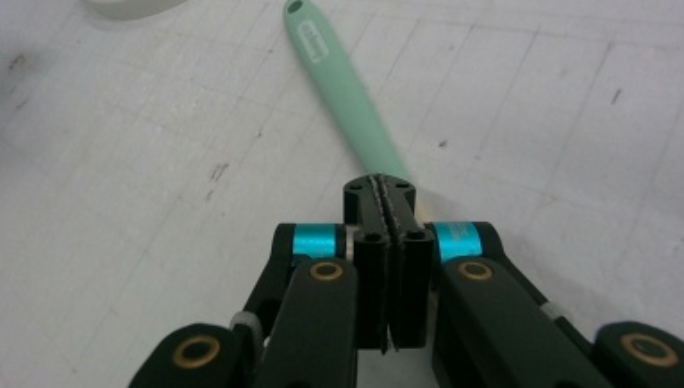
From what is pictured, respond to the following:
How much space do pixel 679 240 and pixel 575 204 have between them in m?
0.020

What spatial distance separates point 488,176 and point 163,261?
0.115 metres

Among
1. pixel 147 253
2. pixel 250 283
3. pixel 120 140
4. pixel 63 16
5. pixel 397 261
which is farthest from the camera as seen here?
pixel 63 16

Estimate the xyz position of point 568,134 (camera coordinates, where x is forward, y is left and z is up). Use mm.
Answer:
(101, -59, 15)

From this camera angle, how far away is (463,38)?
0.414 ft

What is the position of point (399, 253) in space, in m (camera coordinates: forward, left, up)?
(0.073, -0.011, -0.011)

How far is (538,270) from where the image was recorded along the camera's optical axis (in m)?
0.092

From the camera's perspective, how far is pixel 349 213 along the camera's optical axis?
3.77 inches

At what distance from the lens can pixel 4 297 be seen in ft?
0.562

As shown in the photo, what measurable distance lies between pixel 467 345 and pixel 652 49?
0.316ft

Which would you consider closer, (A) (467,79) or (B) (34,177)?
(A) (467,79)

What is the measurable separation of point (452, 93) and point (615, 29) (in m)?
0.045

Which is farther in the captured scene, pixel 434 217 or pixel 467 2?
pixel 467 2

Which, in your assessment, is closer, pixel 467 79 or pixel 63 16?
pixel 467 79

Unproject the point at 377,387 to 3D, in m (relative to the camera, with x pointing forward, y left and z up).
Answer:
(0.097, -0.009, -0.048)

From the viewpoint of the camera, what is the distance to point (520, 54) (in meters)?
0.116

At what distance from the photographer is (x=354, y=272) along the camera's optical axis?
6.7 centimetres

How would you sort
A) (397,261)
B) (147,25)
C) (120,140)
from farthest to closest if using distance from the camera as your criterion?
(147,25)
(120,140)
(397,261)

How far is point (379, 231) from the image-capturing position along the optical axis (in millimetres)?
76

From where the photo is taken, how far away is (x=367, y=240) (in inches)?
3.01

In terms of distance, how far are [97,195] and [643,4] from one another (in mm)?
211

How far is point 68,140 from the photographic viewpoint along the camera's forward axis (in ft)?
0.659
